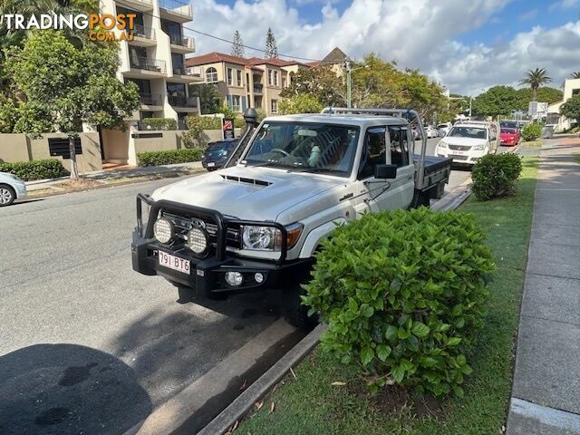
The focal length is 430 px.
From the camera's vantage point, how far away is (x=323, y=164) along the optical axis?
459 centimetres

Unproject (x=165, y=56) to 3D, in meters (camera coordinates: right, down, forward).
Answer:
(-9.69, -12.52, 33.69)

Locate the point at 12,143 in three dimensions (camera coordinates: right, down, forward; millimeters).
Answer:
(-11226, -2985, 17500)

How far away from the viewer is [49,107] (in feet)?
45.7

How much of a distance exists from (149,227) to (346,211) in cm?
183

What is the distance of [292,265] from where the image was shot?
344 cm

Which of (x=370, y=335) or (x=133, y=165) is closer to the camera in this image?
(x=370, y=335)

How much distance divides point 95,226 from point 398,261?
7507 mm

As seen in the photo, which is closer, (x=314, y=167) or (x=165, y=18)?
(x=314, y=167)

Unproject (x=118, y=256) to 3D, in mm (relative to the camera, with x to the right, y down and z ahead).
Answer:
(-2544, 571, 6414)

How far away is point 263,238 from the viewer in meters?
3.44

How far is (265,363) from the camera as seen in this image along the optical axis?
3.60m

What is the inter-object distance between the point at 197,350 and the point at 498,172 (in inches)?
292

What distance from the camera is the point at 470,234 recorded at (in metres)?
2.76

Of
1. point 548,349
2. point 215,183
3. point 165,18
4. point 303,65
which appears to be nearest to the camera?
point 548,349

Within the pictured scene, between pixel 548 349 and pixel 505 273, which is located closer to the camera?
pixel 548 349

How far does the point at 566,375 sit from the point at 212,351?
2.69m

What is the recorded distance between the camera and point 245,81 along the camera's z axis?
4834 cm

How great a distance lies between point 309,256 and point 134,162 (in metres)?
22.0

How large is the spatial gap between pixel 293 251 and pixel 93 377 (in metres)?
1.85

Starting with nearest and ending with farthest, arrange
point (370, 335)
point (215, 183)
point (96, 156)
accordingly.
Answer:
point (370, 335) < point (215, 183) < point (96, 156)

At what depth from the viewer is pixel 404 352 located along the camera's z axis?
92.0 inches

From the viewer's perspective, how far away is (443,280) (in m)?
2.34
